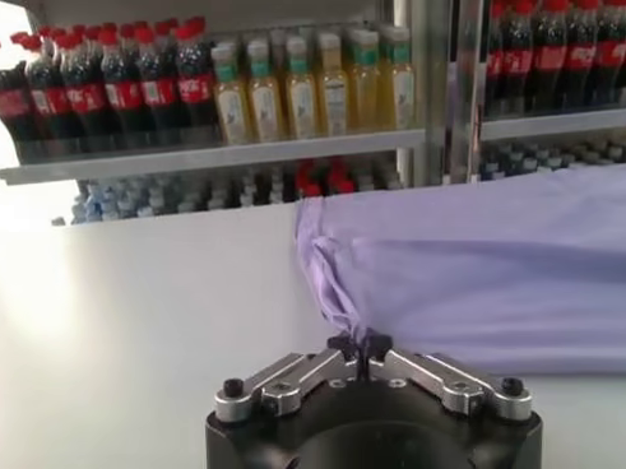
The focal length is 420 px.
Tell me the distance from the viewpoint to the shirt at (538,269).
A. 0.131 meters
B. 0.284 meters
B. 0.284 meters
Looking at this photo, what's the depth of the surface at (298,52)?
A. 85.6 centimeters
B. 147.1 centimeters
A. 85.6 centimeters
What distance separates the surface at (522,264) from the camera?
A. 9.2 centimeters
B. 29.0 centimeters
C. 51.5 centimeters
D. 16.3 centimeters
B. 29.0 centimeters
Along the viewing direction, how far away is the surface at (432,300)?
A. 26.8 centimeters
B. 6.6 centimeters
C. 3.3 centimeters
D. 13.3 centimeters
A. 26.8 centimeters
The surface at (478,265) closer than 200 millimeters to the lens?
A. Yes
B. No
B. No
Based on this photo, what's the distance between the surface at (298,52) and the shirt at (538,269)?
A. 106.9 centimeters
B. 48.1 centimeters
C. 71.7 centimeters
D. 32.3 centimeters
C. 71.7 centimeters
